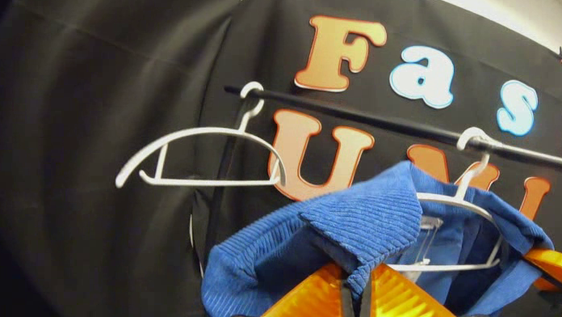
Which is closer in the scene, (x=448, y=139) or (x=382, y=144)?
(x=448, y=139)

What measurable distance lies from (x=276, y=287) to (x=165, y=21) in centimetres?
77.6

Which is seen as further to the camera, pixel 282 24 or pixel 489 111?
pixel 282 24

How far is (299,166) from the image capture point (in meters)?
0.81

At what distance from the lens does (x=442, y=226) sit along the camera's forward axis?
0.700 feet

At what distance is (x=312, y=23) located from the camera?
2.609 ft

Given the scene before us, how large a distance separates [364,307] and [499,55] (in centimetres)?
105.4

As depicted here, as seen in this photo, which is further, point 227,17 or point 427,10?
point 227,17

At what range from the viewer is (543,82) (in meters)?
0.56

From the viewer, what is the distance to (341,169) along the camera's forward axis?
769mm

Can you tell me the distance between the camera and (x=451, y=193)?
22.7 centimetres

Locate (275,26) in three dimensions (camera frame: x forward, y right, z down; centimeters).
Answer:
(83.7, -5.1, -53.8)

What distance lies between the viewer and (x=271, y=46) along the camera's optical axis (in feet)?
2.76

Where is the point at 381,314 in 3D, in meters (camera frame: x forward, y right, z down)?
(0.081, 0.033, 0.073)

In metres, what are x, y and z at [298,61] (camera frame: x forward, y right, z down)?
(0.807, 0.044, -0.365)

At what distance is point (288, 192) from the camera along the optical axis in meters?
0.82

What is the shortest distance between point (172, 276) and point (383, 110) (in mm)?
1036

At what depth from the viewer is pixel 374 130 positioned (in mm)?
742

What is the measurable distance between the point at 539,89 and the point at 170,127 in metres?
1.36

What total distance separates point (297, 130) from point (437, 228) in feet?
2.06

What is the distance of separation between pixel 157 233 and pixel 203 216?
0.20 m
